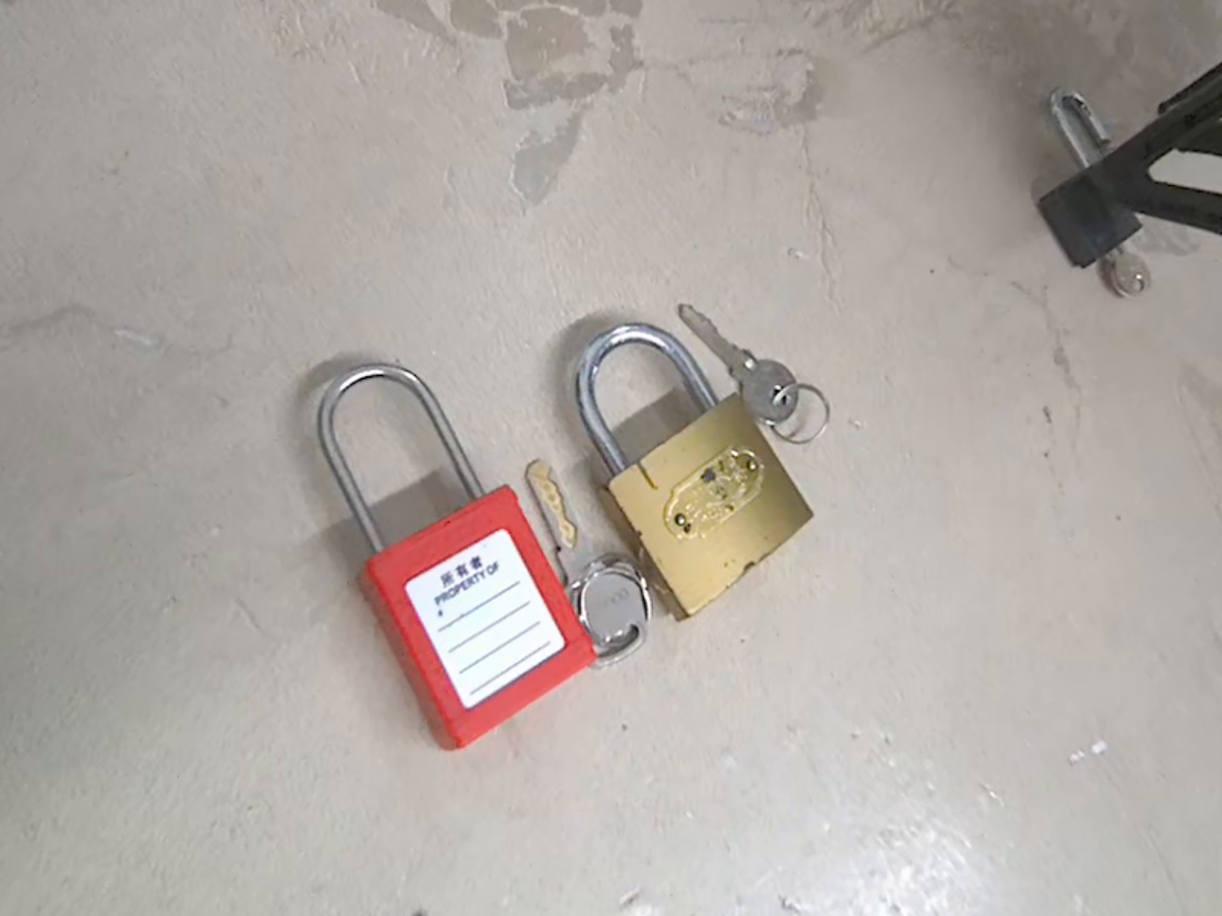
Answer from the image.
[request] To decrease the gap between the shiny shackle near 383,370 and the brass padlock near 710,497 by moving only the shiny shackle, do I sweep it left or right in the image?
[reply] right
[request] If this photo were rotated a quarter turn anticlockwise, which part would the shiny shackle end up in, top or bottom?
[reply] bottom
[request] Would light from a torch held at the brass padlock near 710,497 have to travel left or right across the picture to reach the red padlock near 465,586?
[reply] left
